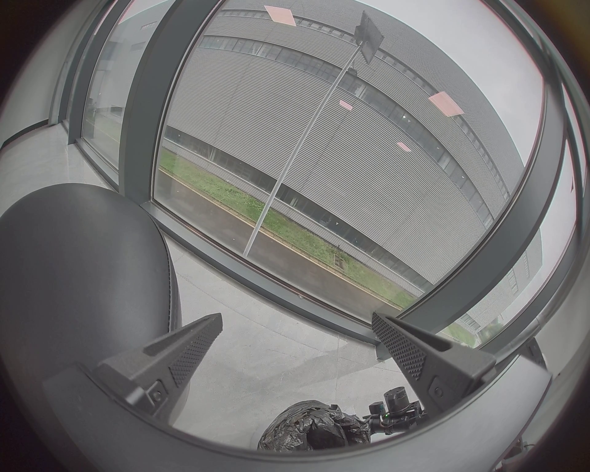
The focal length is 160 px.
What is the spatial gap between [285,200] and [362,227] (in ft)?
0.925

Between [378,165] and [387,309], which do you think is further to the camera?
[387,309]

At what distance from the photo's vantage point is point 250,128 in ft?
1.436

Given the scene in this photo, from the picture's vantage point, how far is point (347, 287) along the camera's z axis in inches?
26.04

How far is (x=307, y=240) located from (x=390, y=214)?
30.9 centimetres

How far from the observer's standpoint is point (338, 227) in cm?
54.5

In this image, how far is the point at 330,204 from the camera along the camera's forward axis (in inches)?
20.17

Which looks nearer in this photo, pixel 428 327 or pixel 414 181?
pixel 414 181

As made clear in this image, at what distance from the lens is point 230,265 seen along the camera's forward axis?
0.625m

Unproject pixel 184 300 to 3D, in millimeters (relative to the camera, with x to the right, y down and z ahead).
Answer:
(-387, 221, 464)

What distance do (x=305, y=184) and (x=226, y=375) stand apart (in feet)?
2.107

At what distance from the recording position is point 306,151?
44.9 centimetres

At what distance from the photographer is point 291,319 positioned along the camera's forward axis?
24.73 inches

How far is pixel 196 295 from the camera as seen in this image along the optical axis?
1.649 feet

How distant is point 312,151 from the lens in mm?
444

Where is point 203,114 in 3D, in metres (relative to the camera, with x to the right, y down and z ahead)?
(-0.325, -0.433, 0.427)

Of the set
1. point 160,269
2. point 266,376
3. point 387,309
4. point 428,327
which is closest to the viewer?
point 160,269

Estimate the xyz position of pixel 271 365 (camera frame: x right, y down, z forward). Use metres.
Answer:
(-0.080, 0.435, 0.447)

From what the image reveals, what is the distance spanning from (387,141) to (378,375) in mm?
981

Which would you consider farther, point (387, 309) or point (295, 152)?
point (387, 309)

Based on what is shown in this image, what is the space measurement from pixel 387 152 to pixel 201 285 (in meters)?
0.779

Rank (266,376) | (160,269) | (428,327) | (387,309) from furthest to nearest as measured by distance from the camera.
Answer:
(387,309), (428,327), (266,376), (160,269)

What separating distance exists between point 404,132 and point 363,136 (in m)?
0.129
